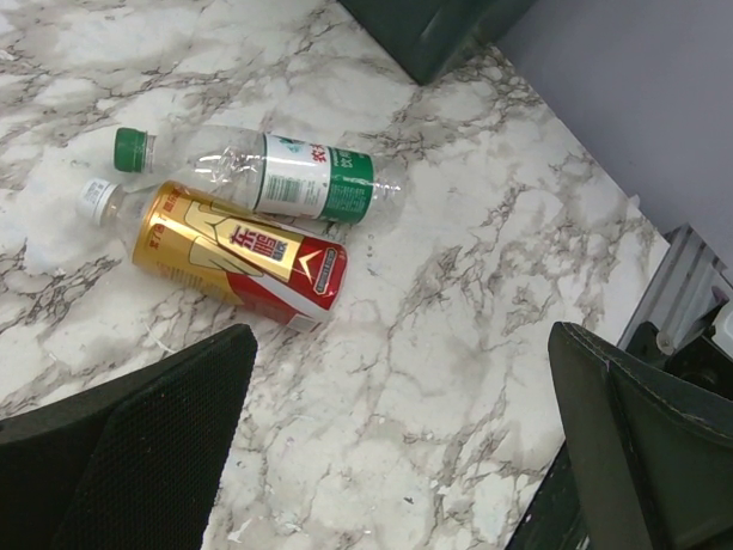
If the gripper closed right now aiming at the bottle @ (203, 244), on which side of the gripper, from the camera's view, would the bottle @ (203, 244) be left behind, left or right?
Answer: left
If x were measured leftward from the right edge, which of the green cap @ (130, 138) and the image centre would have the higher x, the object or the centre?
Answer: the object
